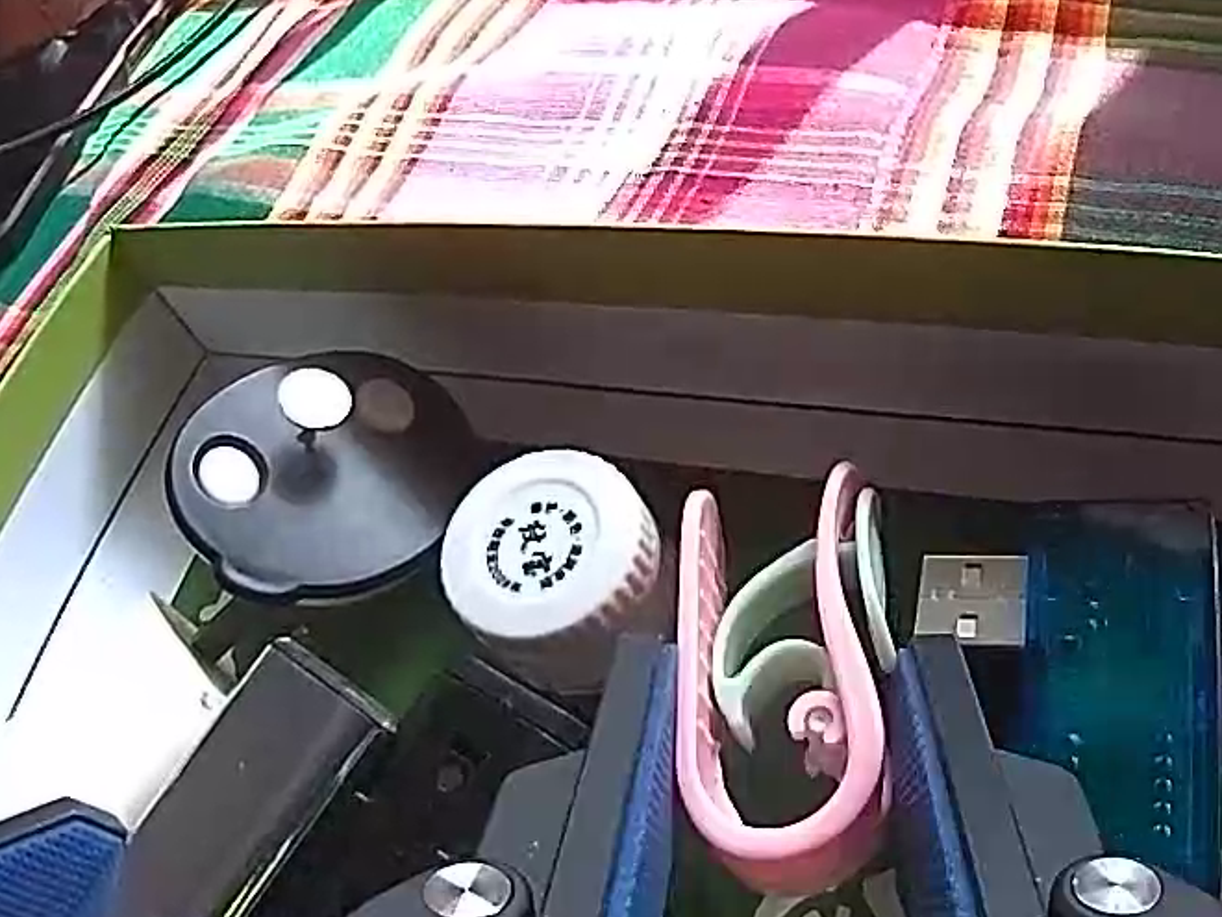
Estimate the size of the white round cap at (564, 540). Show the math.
Actual span ≈ 2.8 cm
Endpoints: (491, 652), (613, 467)
Span in pixels = √((613 - 491)² + (652 - 467)²) = 222 px
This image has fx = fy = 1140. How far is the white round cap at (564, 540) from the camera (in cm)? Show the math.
Distance = focal length × actual span / span in pixels = 1140 × 2.8 / 222 = 14.4 cm
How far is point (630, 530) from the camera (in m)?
0.135
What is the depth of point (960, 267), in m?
0.134
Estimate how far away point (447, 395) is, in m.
0.170
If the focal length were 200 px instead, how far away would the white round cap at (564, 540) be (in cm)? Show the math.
Distance = focal length × actual span / span in pixels = 200 × 2.8 / 222 = 2.5 cm
